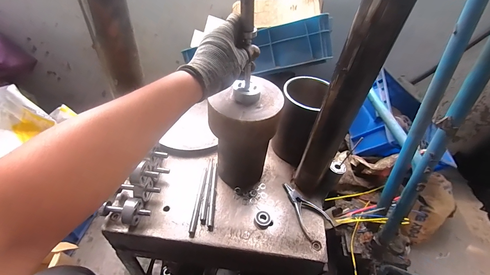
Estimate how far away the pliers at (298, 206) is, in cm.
56.2
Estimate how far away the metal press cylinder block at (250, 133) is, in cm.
55.5
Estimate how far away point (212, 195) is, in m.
0.56
